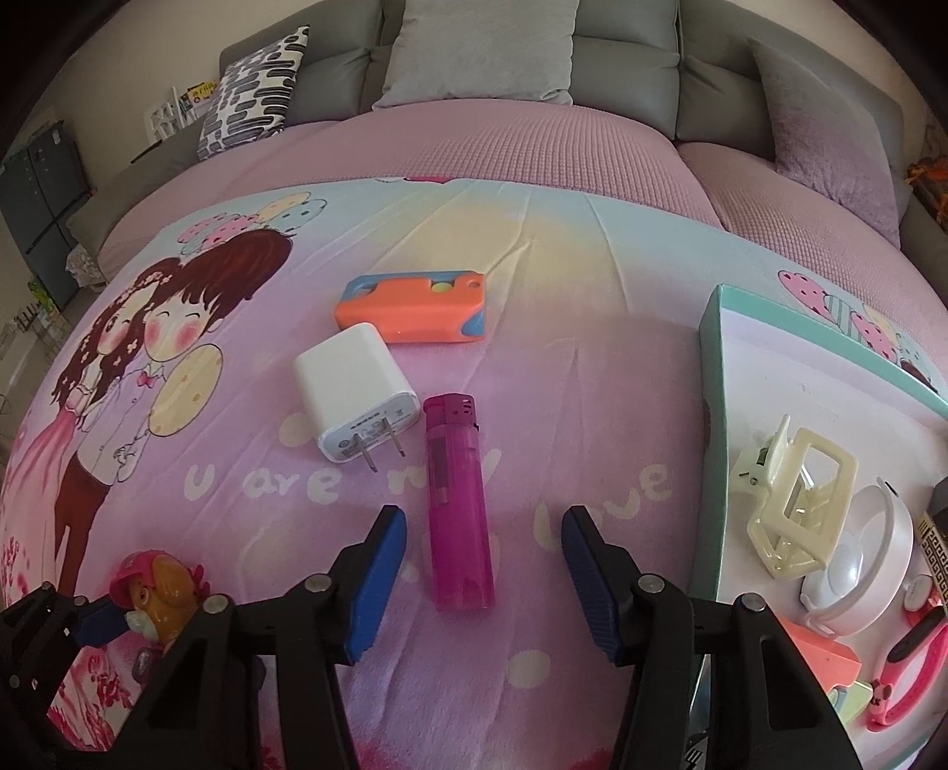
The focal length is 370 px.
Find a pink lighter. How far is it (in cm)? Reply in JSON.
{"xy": [459, 504], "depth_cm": 11.9}
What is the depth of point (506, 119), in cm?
39.3
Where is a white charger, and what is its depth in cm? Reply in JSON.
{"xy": [355, 385], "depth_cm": 12.9}
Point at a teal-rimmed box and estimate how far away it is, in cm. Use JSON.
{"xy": [711, 414], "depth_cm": 12.1}
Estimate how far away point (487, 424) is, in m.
0.142
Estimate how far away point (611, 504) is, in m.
0.122
